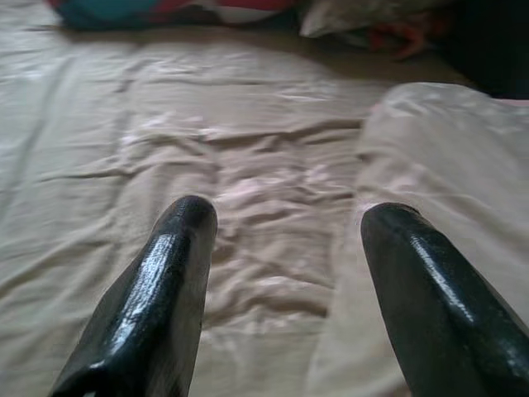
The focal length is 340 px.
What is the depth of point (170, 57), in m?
0.780
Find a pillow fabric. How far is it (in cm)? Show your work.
Pixel: (81, 14)
Edge pixels: (60, 14), (271, 14)
Span in the image = 271 - 60 = 211 px
Physical span ≈ 52.2 cm
Depth = focal length × physical span / span in the image = 340 × 52.2 / 211 = 84.1 cm
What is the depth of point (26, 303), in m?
0.366
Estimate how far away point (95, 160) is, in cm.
53.1
